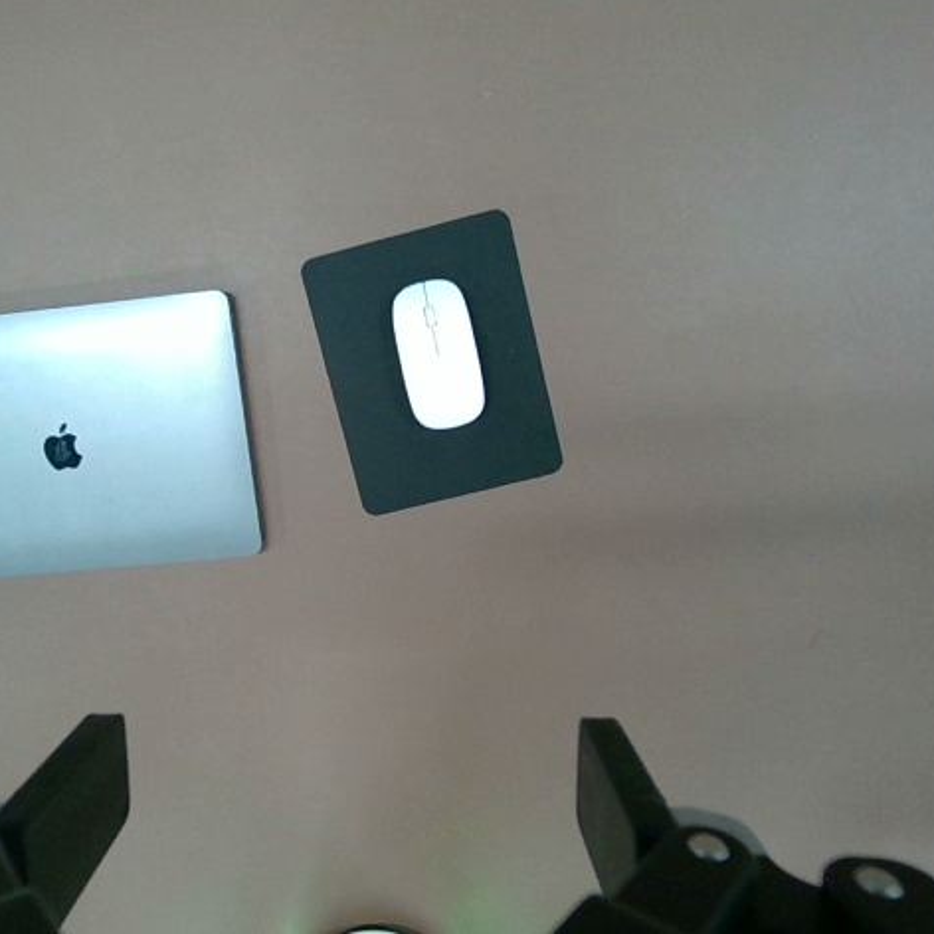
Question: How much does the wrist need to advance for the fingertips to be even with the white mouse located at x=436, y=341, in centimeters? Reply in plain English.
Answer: The approach-axis offset between the TCP and the white mouse located at x=436, y=341 is 42cm.

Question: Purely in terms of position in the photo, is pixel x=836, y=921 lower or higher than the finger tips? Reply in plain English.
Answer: Pixel x=836, y=921 is lower in the photo.

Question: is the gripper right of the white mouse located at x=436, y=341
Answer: No

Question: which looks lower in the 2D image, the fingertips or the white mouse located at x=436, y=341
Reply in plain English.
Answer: In the 2D image, the fingertips appear lower than the white mouse located at x=436, y=341.

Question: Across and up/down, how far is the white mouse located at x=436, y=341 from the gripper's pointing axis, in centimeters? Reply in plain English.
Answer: Aligning the claw with the white mouse located at x=436, y=341 in the end effector's frame takes 4cm to the right and 12cm up.

